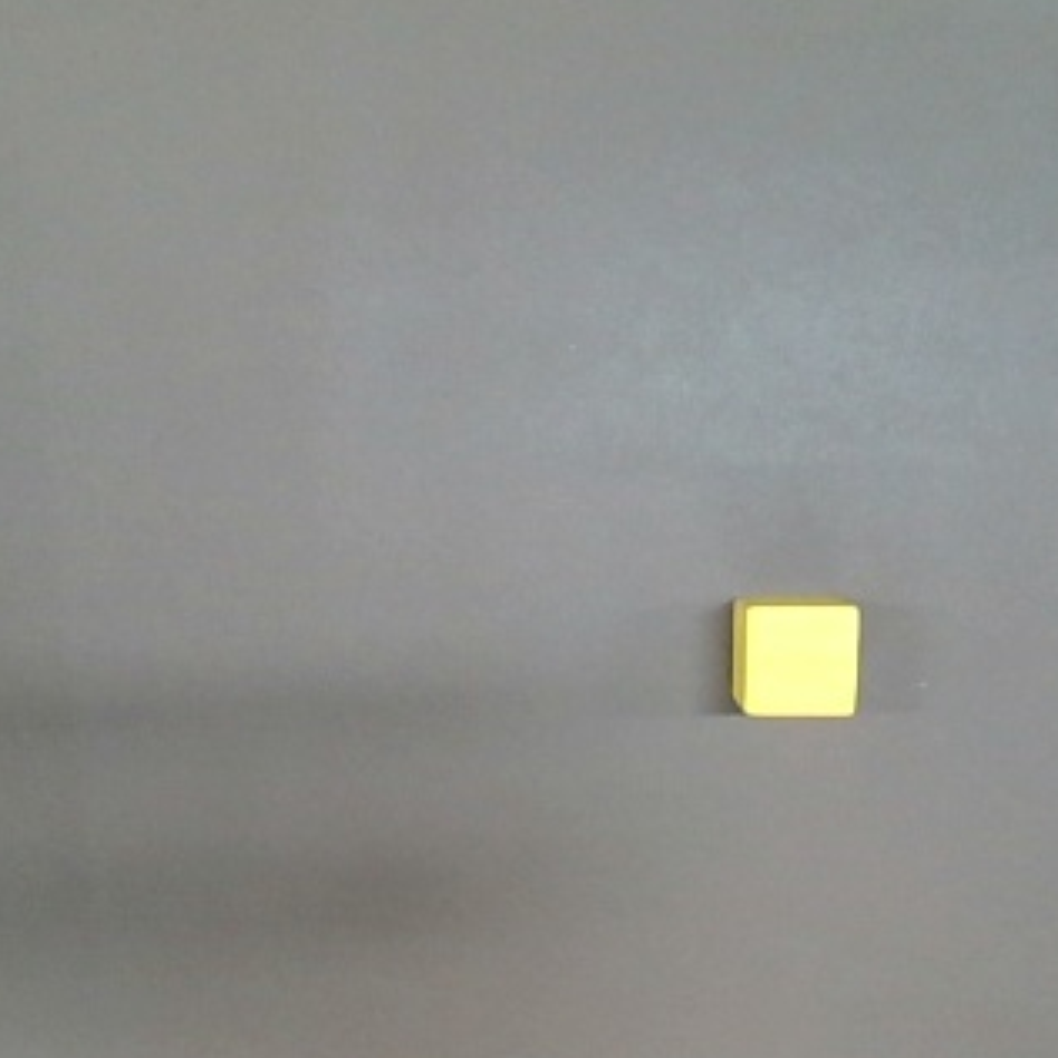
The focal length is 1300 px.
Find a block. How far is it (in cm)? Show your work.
Location: (798, 664)
Endpoints: (731, 657), (858, 657)
Size in pixels = 858 - 731 = 127 px
True size ≈ 5.6 cm
Depth = focal length * true size / size in pixels = 1300 * 5.6 / 127 = 57.3 cm
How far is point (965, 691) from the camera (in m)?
0.624
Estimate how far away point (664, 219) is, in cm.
58.7
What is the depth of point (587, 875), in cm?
64.2
